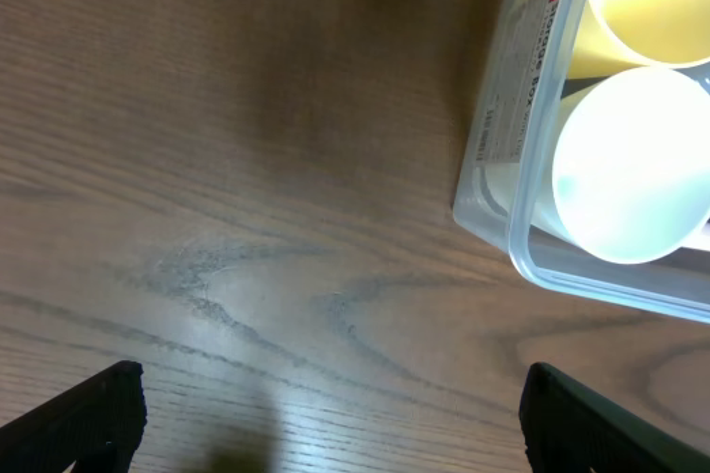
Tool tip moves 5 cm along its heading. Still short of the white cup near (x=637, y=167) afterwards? Yes
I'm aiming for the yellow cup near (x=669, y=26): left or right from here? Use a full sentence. Aligning the TCP with the yellow cup near (x=669, y=26) requires a shift to the right.
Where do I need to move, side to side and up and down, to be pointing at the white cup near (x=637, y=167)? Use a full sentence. Before approaching the white cup near (x=637, y=167), the arm must first move 13.0 cm right and 1.7 cm up.
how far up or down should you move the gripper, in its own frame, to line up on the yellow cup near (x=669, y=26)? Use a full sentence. In the wrist view, the vertical jog that puts the tool tip in line with the yellow cup near (x=669, y=26) is 7.0 cm up.
